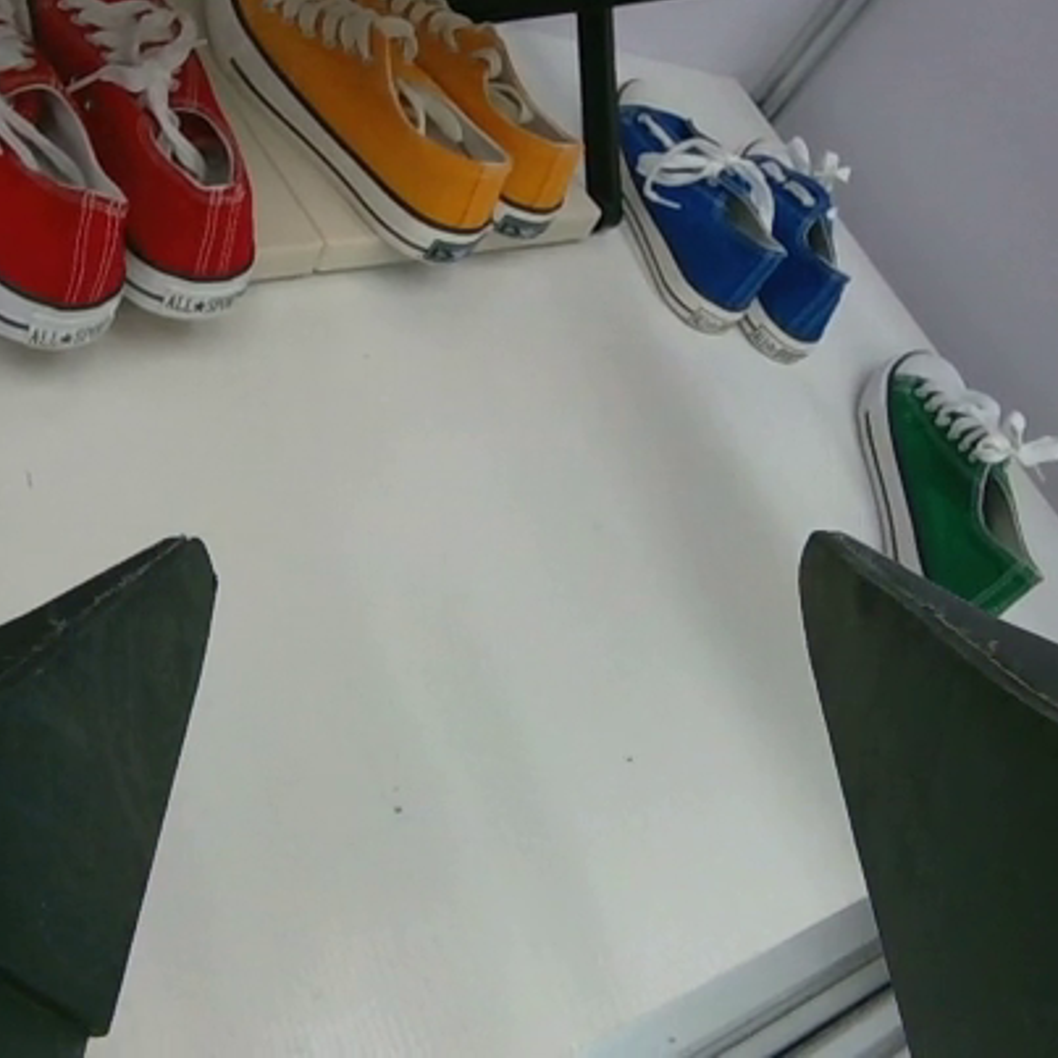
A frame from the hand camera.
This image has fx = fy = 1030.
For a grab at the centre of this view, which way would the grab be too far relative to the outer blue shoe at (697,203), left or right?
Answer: Left.
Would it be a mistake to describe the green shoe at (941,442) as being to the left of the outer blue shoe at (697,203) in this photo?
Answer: Yes.
